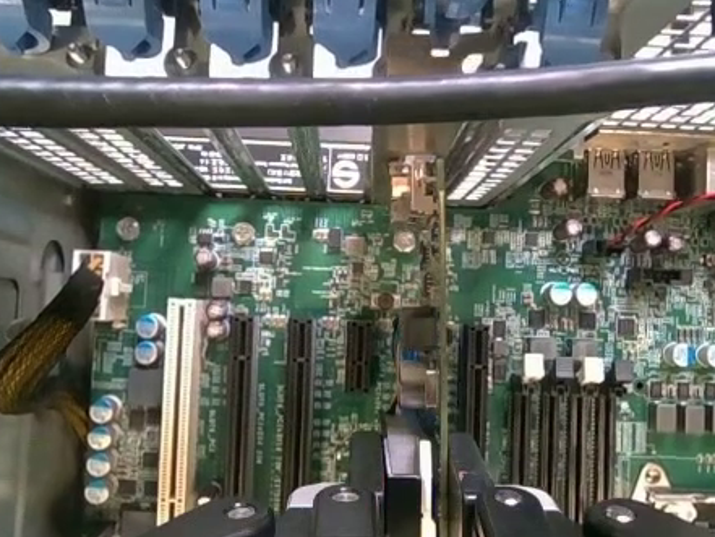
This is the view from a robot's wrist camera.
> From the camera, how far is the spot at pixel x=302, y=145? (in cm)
It's roughly 16.5 centimeters from the lens.
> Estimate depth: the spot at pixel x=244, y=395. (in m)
It's roughly 0.222 meters from the lens.
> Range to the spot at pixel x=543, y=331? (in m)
0.232 meters.
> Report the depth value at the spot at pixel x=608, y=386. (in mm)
215 millimeters.
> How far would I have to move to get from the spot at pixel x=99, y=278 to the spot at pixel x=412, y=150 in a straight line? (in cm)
~10.0 centimeters
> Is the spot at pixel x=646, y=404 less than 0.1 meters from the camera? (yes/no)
No.
